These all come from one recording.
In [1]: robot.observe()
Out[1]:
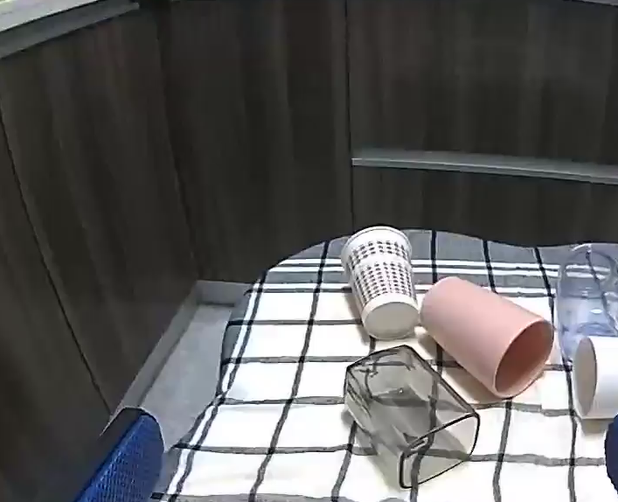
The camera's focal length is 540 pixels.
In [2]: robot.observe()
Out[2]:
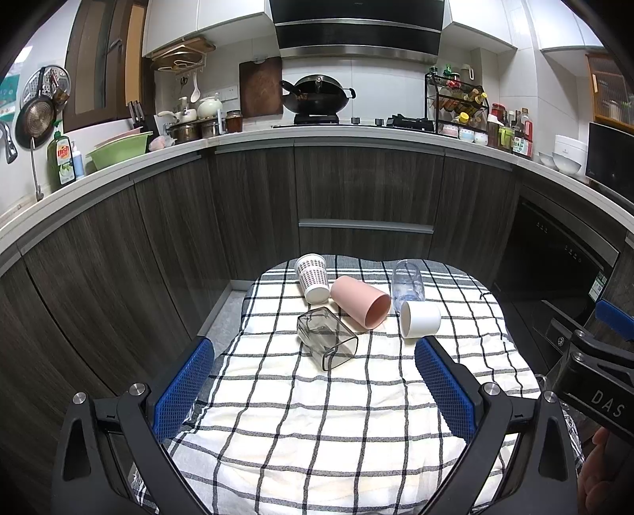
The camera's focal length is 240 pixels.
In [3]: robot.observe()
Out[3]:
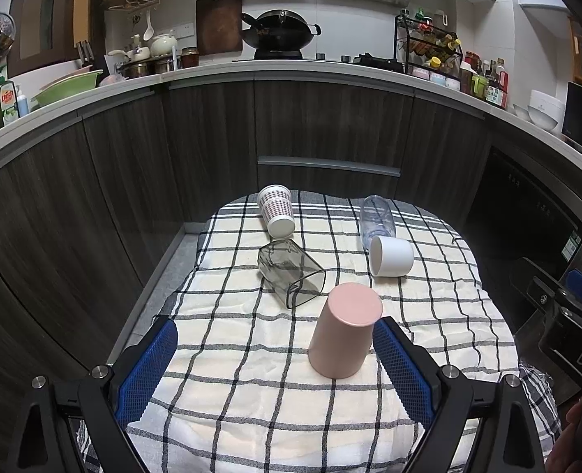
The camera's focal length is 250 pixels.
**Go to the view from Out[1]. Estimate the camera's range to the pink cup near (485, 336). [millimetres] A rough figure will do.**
Around 412 millimeters

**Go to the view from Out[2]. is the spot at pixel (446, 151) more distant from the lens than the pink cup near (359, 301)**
Yes

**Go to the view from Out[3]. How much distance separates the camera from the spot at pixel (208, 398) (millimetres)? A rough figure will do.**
Around 241 millimeters

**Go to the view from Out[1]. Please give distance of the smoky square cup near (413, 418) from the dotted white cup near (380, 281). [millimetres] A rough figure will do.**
Around 152 millimeters

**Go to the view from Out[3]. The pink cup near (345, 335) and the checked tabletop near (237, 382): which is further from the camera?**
The checked tabletop

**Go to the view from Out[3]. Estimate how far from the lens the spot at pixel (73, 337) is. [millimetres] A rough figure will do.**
Around 457 millimeters

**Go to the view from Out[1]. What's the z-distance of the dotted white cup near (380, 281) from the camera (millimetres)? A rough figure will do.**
Around 493 millimeters

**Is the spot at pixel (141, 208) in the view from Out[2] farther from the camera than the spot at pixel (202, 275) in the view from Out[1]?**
No

